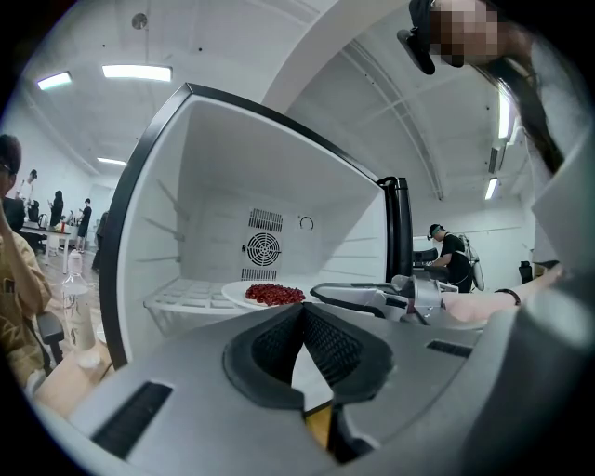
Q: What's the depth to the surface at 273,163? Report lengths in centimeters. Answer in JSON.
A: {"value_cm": 22.7}
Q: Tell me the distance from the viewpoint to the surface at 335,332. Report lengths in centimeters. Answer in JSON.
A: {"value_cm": 7.0}
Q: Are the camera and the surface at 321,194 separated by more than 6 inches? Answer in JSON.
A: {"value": true}
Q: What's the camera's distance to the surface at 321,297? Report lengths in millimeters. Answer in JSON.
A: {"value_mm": 159}
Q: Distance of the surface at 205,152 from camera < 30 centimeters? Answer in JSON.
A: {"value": true}
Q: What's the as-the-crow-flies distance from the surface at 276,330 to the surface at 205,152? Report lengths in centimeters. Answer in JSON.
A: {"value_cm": 24.8}
